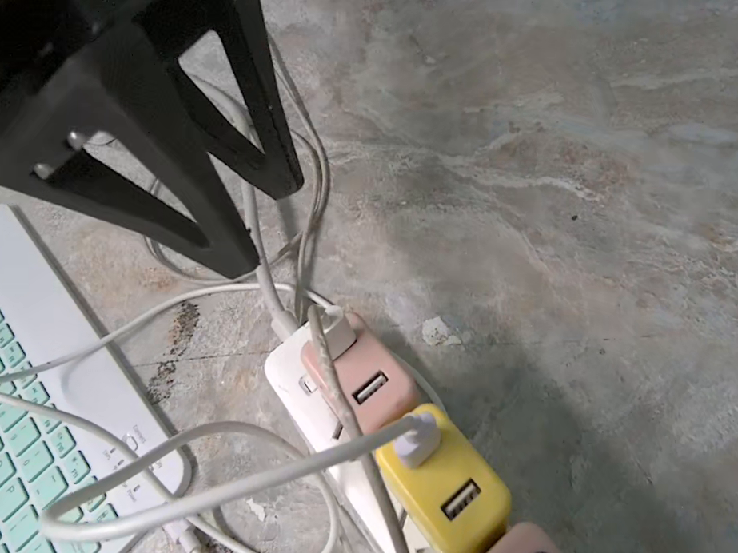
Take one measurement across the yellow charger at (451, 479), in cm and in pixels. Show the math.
True span ≈ 2.8 cm
Edge pixels: (409, 515), (480, 455)
Apparent span = √((480 − 409)² + (515 − 455)²) = 93 px
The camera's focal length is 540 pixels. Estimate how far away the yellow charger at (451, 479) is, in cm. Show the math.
Distance = focal length × true span / apparent span = 540 × 2.8 / 93 = 16.3 cm
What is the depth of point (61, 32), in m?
0.142
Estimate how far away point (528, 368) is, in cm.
24.9
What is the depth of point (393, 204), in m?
0.307
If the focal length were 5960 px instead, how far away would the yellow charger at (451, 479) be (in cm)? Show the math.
Distance = focal length × true span / apparent span = 5960 × 2.8 / 93 = 179.4 cm
